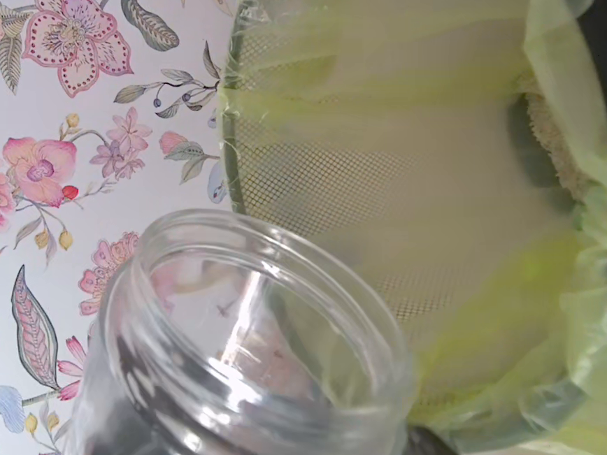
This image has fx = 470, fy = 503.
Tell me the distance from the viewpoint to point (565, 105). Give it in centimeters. I'd estimate 14.4 centimeters.
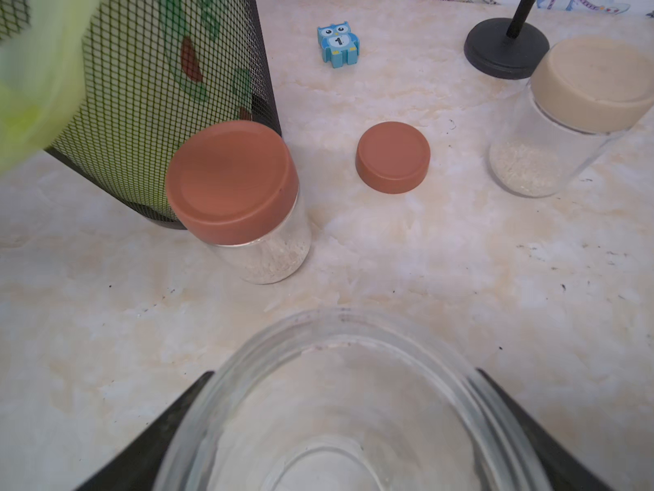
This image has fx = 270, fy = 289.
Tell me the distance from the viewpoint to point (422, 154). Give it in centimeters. I'd estimate 29.6 centimeters.
